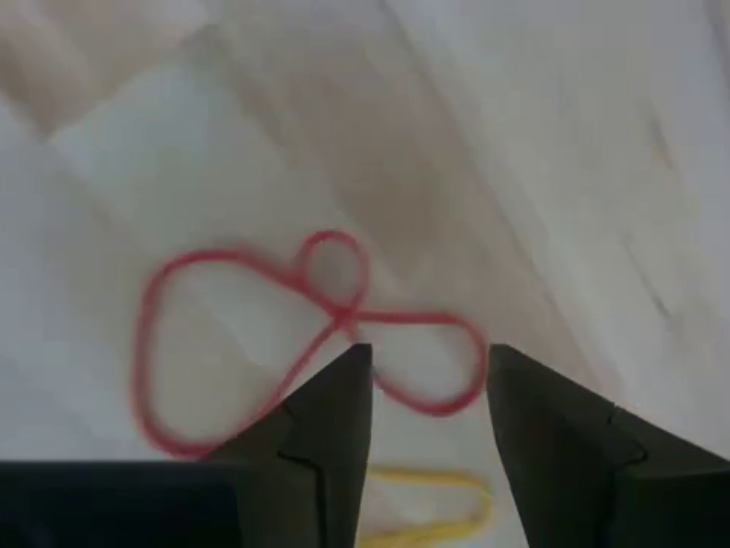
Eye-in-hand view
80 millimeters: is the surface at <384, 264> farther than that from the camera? yes
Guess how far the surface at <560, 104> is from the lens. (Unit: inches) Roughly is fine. Depth: 5 inches.
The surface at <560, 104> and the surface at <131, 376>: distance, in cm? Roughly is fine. About 13 centimeters.
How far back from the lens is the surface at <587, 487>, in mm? That's 64 millimeters.
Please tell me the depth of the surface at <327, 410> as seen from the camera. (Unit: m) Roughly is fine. About 0.07 meters from the camera.
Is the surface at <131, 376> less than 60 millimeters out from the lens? no
